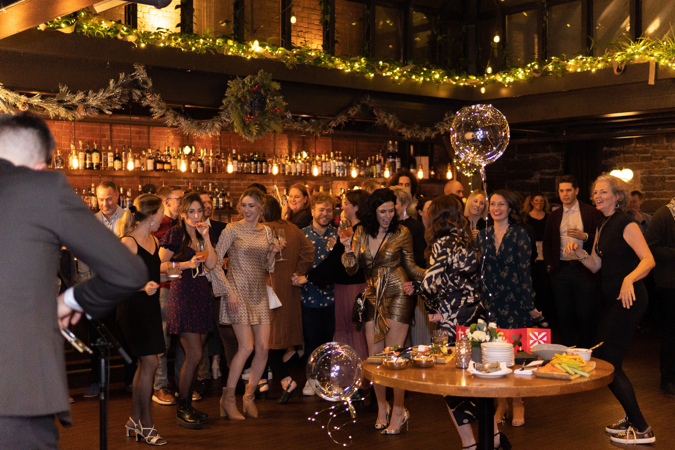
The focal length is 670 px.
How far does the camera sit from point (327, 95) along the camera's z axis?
27.9ft

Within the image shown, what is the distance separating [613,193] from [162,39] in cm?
483

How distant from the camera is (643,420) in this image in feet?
14.3

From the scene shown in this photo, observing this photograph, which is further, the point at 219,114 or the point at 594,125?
the point at 594,125

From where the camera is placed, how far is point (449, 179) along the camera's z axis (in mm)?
10039

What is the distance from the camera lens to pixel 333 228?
5824 mm

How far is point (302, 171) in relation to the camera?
352 inches

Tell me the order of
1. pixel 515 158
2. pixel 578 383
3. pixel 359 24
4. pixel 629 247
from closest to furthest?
pixel 578 383
pixel 629 247
pixel 359 24
pixel 515 158

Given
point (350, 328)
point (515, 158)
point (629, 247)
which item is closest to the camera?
point (629, 247)

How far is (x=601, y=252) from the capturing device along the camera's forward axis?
14.9 ft

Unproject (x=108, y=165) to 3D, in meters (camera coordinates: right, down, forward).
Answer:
(-2.60, -0.68, 7.56)

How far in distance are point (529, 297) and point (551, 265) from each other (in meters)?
1.84

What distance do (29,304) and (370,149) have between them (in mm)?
8603

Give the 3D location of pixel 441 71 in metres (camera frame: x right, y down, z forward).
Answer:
(1.48, -2.20, 9.54)

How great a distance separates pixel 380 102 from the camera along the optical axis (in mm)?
8977

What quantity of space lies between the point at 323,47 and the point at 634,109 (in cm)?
411

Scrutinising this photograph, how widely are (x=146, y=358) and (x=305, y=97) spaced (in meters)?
4.82

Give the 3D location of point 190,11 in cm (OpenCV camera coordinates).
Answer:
(-174, -253, 789)

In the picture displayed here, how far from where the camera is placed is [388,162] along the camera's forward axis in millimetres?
9625

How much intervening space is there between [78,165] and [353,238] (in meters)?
3.89

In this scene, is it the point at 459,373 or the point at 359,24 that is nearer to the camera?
the point at 459,373

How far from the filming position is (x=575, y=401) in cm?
552

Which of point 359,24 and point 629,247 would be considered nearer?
point 629,247
